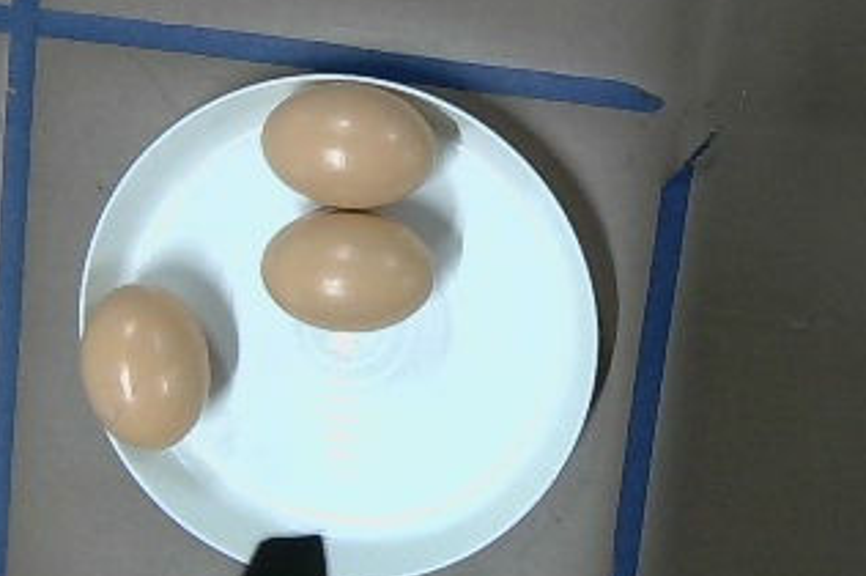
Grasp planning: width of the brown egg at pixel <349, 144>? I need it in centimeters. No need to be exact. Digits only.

6

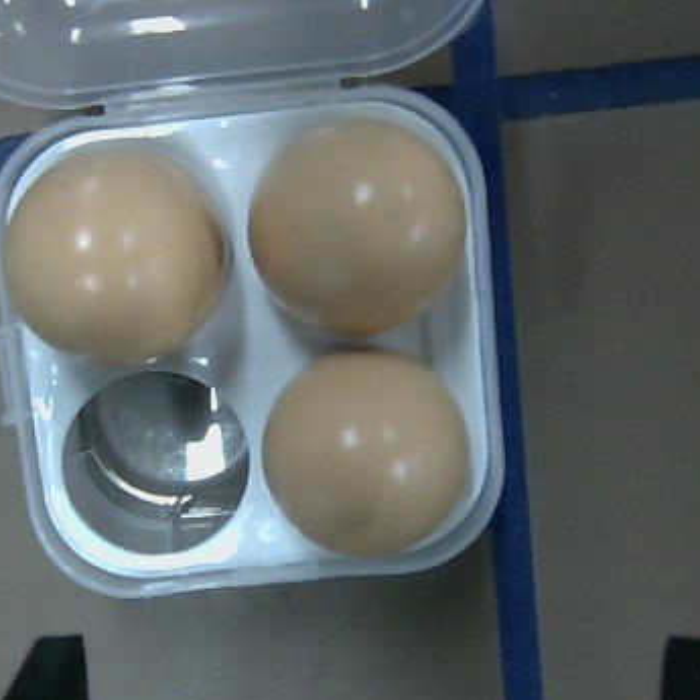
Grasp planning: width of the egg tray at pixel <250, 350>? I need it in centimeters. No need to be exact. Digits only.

10

